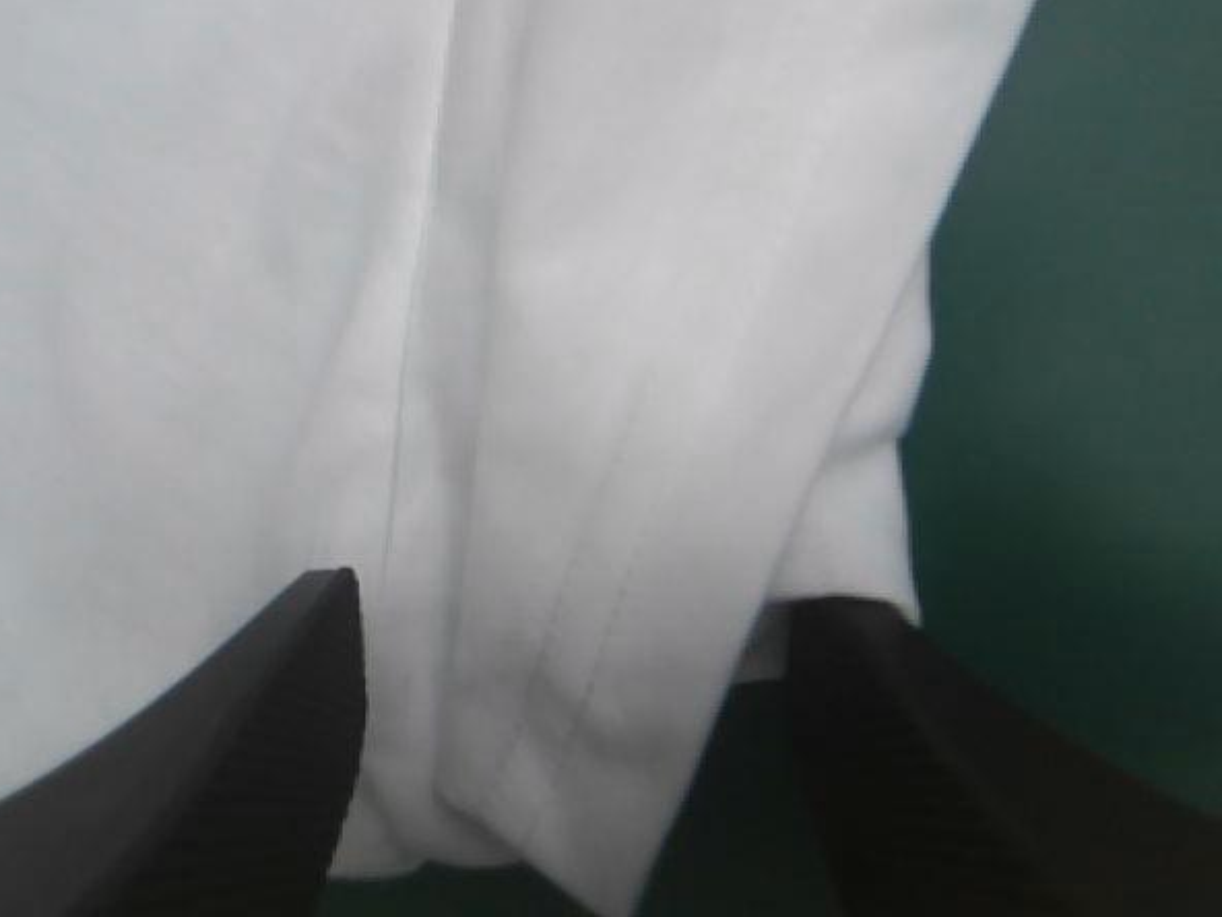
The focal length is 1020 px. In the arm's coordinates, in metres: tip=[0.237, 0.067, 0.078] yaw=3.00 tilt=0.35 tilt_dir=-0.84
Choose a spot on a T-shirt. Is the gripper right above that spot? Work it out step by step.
T-shirt: pixel (583, 445)
Going straight down, the gripper lands at: (570, 641)
Error right in the image ≈ 0.003 m
Error up in the image ≈ 0.026 m
Image right, in the arm's axes = (cos(yaw), sin(yaw)) = (cos(3.00), sin(3.00)) = (-0.990, 0.141)
Image up, in the arm's axes = (-sin(yaw), cos(yaw)) = (-0.141, -0.990)
Move = error right × image right + error up × image up = 0.003 × (-0.990, 0.141) + 0.026 × (-0.141, -0.990) = (-0.007, -0.025) m
Goal = tip + move = (0.237, 0.067) + (-0.007, -0.025) = (0.230, 0.042) m
Distance to move = √((-0.007)² + (-0.025)²) = 0.026 m
Lined up (within 0.02 m)? 0.026 ≥ 0.02, so no
